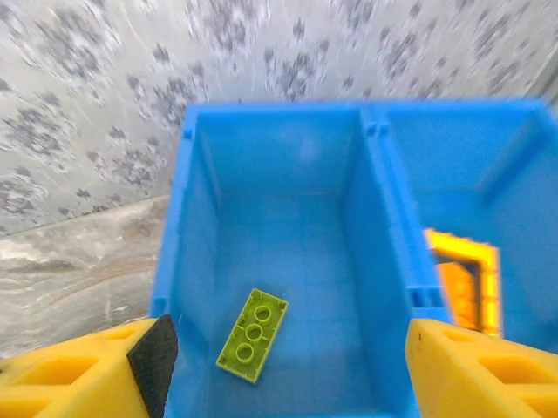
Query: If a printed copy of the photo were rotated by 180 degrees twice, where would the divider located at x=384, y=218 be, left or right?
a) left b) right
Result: b
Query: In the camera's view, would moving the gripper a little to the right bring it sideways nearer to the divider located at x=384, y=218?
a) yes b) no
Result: a
